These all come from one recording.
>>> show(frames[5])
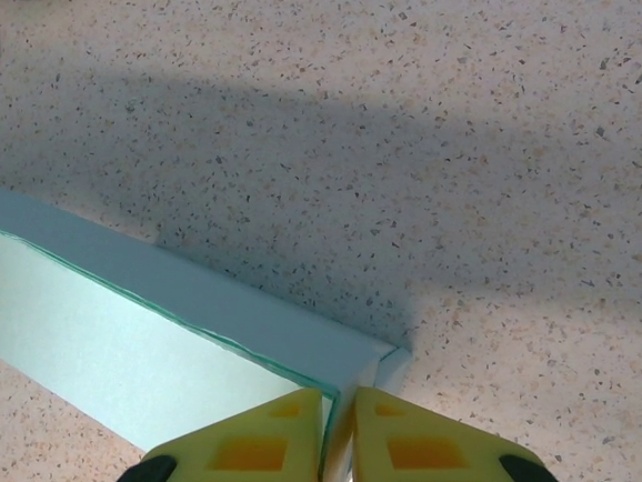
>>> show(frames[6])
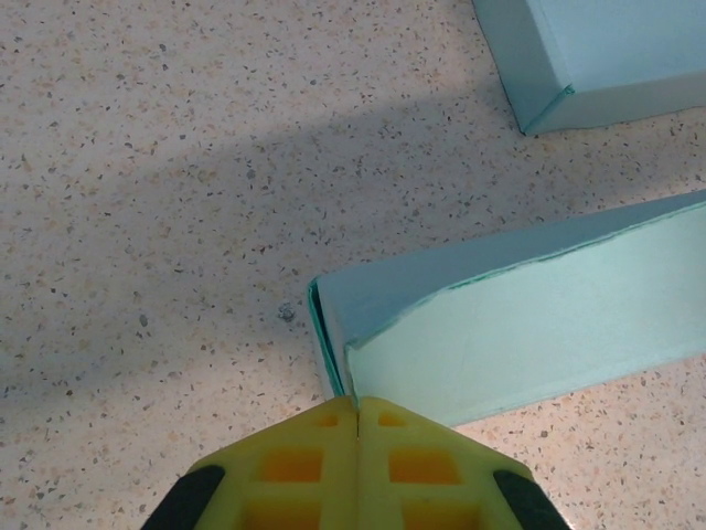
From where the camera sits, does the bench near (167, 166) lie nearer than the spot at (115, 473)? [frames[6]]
No.
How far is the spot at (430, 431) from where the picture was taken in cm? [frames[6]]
7.4
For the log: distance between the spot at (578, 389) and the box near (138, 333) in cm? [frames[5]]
17.7
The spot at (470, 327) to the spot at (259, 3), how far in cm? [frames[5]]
21.0
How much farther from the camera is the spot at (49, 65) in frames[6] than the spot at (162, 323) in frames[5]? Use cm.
9.7
